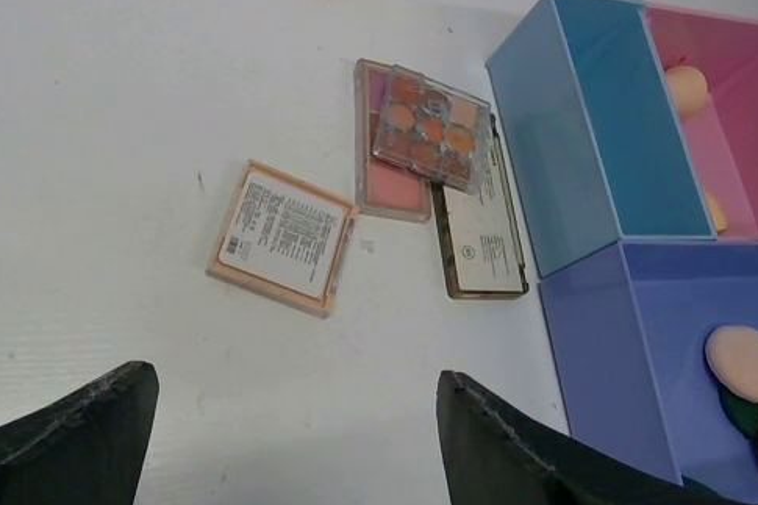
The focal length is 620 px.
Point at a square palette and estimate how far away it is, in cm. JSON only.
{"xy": [433, 127], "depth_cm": 38.2}
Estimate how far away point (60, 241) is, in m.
0.306
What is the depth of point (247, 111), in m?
0.361
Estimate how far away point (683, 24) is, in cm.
41.6
